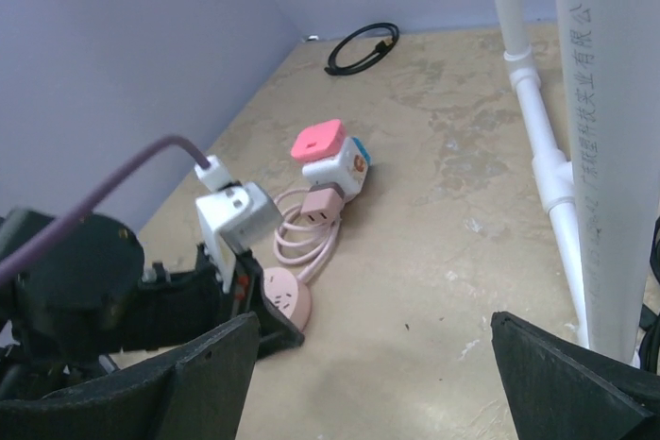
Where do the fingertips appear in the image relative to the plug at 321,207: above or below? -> below
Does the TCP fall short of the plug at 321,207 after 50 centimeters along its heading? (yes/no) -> no
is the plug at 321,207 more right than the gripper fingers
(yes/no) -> no
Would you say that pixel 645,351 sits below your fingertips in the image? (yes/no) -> yes
